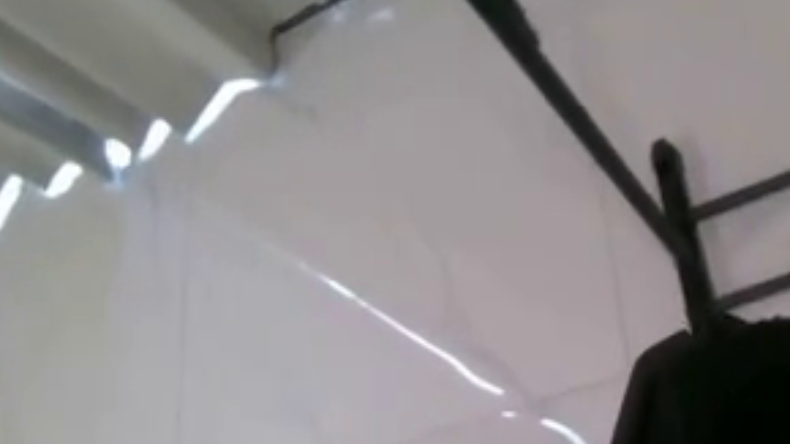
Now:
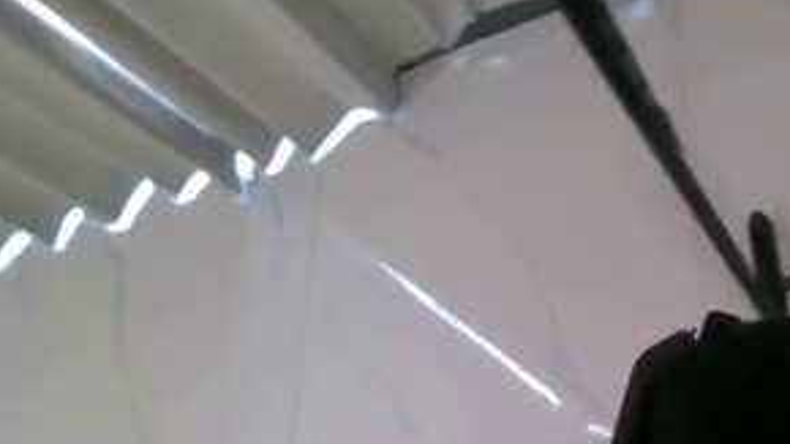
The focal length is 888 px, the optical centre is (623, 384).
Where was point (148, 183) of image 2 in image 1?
[16, 180]
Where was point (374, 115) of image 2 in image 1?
[252, 84]
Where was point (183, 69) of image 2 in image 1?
[26, 42]
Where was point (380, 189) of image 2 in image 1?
[260, 161]
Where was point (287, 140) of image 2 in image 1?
[160, 121]
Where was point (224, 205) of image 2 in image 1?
[97, 195]
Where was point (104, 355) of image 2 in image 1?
out of view
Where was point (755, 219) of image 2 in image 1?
[659, 148]
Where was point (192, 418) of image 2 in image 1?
[70, 427]
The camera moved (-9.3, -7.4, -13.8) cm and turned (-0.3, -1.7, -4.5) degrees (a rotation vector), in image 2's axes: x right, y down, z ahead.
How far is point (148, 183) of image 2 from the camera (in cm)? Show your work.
In image 1: (16, 180)
Lens distortion: too large to triangulate
Depth by eye ≈ 198.2 cm
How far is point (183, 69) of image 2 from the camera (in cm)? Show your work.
In image 1: (26, 42)
Lens distortion: too large to triangulate
Depth by eye ≈ 163.5 cm
